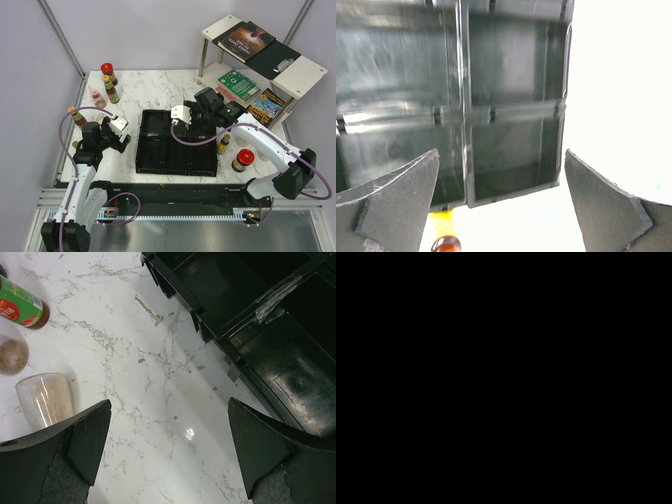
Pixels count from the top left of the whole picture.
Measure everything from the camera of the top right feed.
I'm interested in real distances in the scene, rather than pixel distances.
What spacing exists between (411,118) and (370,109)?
3.68 inches

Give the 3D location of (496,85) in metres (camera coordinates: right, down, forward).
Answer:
(-0.012, -0.061, 0.338)

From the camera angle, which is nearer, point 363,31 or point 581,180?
point 581,180

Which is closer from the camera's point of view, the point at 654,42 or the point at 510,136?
the point at 510,136

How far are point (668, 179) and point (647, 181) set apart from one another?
80 millimetres

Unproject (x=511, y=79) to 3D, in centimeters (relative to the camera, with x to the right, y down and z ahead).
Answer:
(1.1, -7.2, 34.4)

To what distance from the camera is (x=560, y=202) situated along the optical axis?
1.477 ft

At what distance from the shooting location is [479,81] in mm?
326

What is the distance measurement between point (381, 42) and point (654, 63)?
48.8cm

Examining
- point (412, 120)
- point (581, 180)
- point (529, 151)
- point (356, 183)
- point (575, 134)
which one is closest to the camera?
point (581, 180)

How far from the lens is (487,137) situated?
355mm

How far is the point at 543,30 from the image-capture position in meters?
0.342

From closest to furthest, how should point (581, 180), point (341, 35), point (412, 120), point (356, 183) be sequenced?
point (581, 180)
point (412, 120)
point (341, 35)
point (356, 183)

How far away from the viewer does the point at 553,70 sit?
352 millimetres

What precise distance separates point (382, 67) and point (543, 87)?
0.774 ft

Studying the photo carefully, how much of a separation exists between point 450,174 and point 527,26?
25.2cm

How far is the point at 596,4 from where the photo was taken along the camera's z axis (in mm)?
365

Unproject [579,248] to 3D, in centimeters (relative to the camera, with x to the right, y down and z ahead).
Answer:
(13.9, 22.4, 40.4)

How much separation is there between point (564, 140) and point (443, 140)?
219mm

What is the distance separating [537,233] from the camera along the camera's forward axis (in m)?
0.448

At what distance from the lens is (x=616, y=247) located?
0.081 m

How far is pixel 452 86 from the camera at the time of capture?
316 millimetres

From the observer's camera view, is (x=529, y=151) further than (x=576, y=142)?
No
